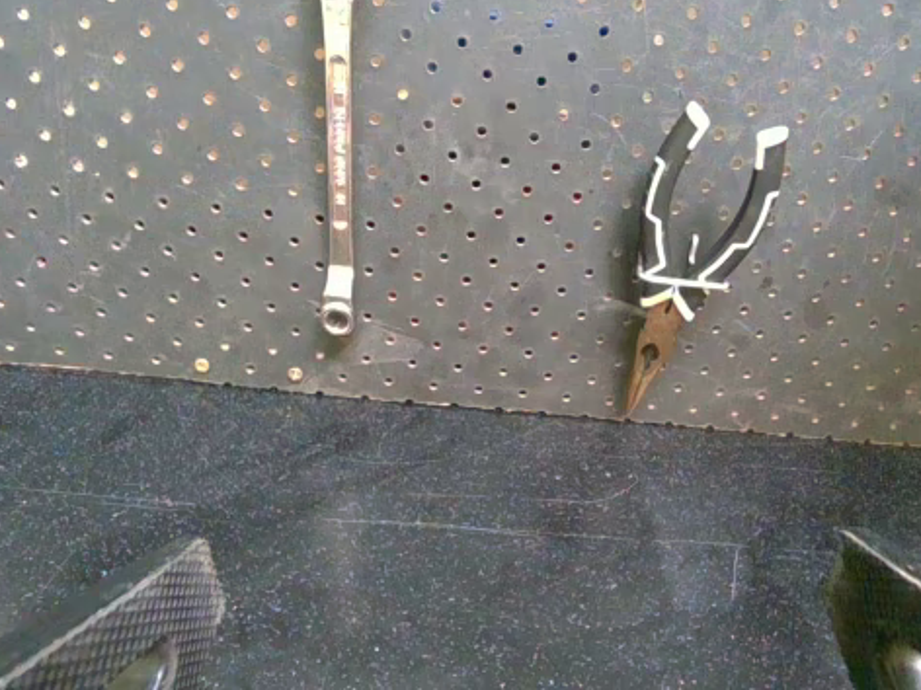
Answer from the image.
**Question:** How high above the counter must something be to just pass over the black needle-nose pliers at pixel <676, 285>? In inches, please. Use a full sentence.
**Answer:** Measured up from the counter, the highest point of the black needle-nose pliers at pixel <676, 285> is at 6.9 inches.

